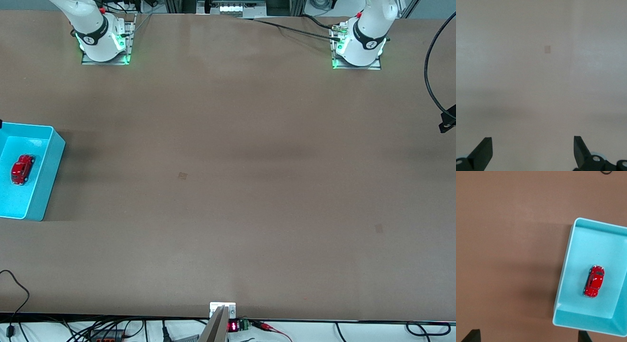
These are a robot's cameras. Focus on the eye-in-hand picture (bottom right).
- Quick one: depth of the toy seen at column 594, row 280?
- 53.3 centimetres.
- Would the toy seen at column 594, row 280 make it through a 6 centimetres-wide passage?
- Yes.
